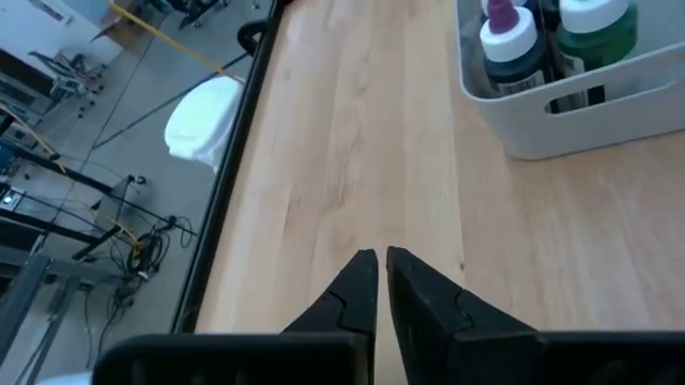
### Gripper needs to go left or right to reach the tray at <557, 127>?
right

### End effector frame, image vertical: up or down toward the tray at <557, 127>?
up

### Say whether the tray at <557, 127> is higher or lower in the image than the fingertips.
higher

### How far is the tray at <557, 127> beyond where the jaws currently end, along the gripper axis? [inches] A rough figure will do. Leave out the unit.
5

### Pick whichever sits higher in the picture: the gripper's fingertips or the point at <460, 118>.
the point at <460, 118>

